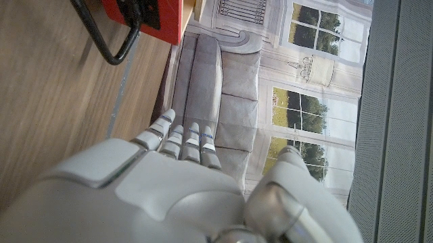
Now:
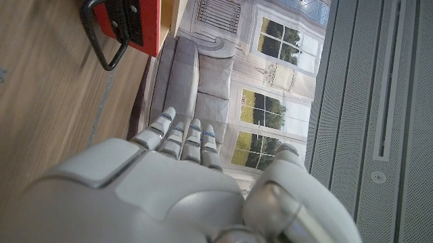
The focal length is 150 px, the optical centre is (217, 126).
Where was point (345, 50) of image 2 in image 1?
[389, 35]
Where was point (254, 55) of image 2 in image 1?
[284, 47]
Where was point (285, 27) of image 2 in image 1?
[321, 11]
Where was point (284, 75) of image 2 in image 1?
[322, 68]
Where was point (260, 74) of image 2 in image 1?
[293, 69]
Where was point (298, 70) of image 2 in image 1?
[339, 61]
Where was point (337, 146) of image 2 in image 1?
[386, 150]
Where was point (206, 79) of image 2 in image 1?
[231, 79]
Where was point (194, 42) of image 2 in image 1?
[216, 39]
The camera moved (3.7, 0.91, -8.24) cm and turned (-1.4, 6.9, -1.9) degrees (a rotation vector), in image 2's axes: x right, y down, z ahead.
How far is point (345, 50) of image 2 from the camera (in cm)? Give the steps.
Same point in image 1: (389, 35)
Lens distortion: small, but non-square pixels can throw off triangulation
Depth: about 149.8 cm
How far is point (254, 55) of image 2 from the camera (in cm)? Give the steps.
Same point in image 1: (284, 47)
Lens distortion: small, but non-square pixels can throw off triangulation
Depth: about 73.9 cm
